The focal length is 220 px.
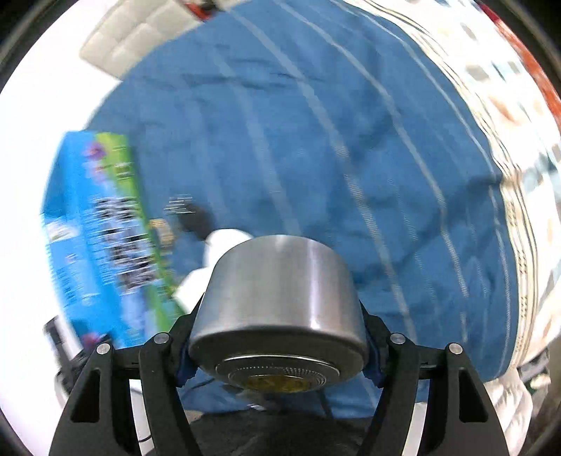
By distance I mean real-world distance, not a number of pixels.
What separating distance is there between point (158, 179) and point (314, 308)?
0.272 m

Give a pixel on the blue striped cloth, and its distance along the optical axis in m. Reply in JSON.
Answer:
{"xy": [351, 158], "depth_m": 0.182}

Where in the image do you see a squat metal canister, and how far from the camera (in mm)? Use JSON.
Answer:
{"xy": [281, 302], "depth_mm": 70}

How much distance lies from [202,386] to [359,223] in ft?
1.088

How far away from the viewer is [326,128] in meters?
0.186

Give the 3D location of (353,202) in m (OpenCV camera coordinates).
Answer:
(0.066, -0.031, 0.187)

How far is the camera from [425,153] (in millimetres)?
155

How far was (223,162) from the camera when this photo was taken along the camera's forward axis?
22.1cm

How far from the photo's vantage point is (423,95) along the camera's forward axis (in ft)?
0.475

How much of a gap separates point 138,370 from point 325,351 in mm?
74

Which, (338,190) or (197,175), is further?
(197,175)

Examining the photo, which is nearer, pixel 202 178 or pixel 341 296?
pixel 341 296

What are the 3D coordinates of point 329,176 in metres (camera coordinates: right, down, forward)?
(0.045, -0.055, 0.191)

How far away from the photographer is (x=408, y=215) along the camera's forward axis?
0.170 meters

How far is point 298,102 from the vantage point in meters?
0.191

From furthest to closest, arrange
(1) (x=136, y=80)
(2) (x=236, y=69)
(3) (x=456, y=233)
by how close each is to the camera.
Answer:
(1) (x=136, y=80) > (2) (x=236, y=69) > (3) (x=456, y=233)

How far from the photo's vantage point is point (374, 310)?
0.192 m

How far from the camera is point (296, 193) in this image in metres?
0.202

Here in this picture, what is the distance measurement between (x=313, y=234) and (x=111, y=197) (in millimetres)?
233
